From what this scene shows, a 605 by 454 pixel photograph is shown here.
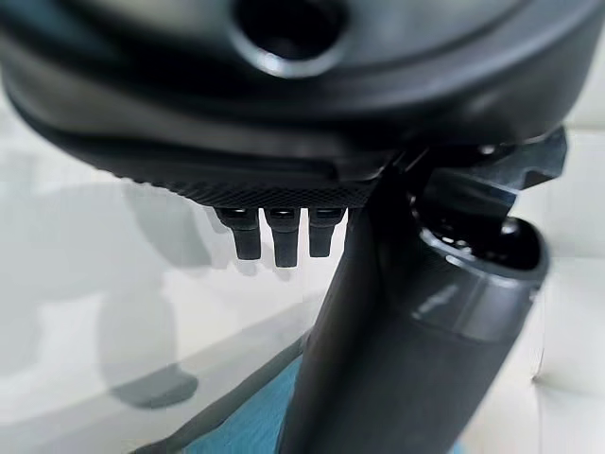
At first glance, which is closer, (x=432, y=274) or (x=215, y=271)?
(x=432, y=274)

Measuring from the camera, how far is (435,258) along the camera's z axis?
5.6cm

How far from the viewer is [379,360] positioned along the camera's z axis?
66 mm

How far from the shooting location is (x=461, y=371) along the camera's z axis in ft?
0.203

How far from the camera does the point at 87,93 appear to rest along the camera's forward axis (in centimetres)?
5.0

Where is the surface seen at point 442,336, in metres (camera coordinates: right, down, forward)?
(0.026, 0.020, 0.059)

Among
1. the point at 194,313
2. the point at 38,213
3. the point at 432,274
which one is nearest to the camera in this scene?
the point at 432,274

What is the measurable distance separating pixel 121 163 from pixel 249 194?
0.030 m

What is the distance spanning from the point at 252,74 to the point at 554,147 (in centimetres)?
6.4

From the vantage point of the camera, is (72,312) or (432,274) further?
(72,312)

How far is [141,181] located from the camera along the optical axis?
74mm

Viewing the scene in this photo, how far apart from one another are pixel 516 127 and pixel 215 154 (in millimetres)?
61

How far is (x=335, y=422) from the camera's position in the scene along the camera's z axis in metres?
0.079

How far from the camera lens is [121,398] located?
19.3 cm

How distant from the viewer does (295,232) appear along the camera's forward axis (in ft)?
0.468

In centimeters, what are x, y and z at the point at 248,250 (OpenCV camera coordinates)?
(-3.6, 0.6, 15.2)

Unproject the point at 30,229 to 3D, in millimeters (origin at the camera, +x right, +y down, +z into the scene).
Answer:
(-157, -5, 157)

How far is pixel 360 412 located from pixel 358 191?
0.188ft

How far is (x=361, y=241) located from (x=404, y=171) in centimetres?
1.9

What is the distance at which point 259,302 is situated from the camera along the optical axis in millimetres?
264

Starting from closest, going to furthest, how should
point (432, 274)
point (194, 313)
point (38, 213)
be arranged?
point (432, 274) → point (38, 213) → point (194, 313)

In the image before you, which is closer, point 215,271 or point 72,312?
point 72,312

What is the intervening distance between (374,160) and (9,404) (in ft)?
0.775
